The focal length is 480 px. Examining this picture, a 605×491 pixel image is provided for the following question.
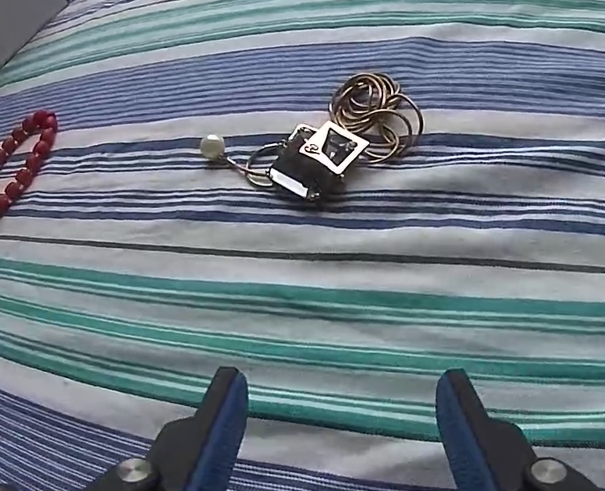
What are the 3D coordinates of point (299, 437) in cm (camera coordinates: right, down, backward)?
(-0.2, 6.0, -14.2)

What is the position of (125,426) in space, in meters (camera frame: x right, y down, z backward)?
(-0.066, 0.066, -0.159)

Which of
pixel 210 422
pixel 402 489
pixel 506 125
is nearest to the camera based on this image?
pixel 210 422

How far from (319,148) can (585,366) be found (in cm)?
12.3

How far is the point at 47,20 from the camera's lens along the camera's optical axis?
36.1cm

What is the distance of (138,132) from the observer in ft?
0.782

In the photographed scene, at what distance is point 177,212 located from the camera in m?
0.200

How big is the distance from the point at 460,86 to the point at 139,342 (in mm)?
171

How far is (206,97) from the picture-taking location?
9.33 inches

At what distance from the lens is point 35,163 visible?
0.811ft

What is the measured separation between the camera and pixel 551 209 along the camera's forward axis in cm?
15.6

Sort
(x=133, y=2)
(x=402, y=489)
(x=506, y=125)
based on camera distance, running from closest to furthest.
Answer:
(x=402, y=489) → (x=506, y=125) → (x=133, y=2)

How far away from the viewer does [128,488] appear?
0.074 metres

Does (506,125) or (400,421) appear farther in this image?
(506,125)

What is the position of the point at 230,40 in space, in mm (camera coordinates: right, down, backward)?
(-43, -118, -261)

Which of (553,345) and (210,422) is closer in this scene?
(210,422)

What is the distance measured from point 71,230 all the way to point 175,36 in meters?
0.146

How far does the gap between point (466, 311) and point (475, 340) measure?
0.010 m

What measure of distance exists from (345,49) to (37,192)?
183 millimetres

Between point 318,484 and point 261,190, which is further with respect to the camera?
point 261,190

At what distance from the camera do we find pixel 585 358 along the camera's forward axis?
0.129 meters

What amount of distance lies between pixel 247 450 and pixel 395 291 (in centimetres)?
7.2

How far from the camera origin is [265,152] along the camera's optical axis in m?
0.205
